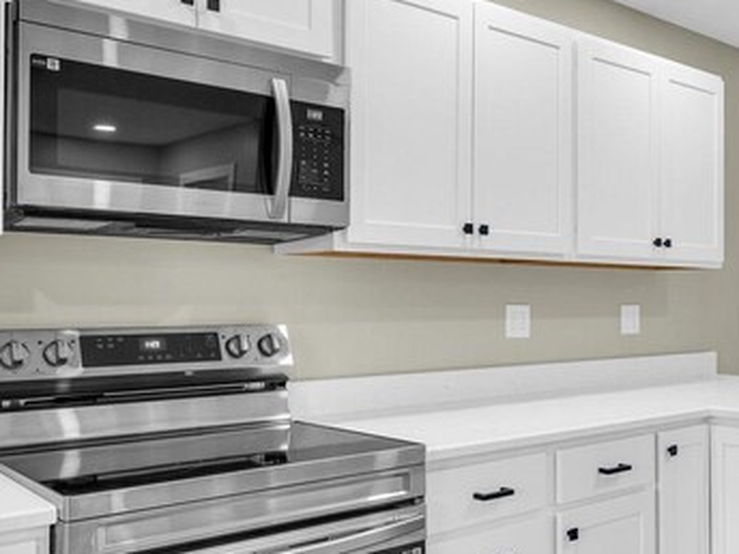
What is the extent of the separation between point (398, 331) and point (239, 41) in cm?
110

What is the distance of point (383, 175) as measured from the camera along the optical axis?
96.1 inches

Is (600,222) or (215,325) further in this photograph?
(600,222)

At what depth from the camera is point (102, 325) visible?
229 cm

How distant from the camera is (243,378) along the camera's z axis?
2406mm

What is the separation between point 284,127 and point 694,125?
1910 mm

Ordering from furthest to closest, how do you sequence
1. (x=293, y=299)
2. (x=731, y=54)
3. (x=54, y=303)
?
(x=731, y=54)
(x=293, y=299)
(x=54, y=303)

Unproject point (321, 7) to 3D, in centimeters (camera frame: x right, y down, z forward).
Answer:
(-12, -70, 232)

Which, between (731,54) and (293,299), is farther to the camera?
(731,54)

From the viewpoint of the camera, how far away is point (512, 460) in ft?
7.41

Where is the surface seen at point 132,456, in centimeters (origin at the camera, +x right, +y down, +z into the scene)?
(-51, 39, 198)

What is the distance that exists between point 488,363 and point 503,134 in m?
0.85

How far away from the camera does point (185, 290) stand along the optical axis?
8.00ft

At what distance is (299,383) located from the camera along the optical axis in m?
2.62

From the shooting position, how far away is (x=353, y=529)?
1907 millimetres

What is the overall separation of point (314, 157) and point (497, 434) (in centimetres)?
85

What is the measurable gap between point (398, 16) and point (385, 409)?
3.88 ft

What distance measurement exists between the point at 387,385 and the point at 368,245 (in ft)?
1.94

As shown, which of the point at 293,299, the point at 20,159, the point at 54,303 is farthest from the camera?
the point at 293,299

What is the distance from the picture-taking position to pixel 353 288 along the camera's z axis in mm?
2771

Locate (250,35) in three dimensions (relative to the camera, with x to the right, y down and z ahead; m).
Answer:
(-0.29, -0.59, 2.19)

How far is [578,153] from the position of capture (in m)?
2.95

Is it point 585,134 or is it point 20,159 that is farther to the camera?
point 585,134
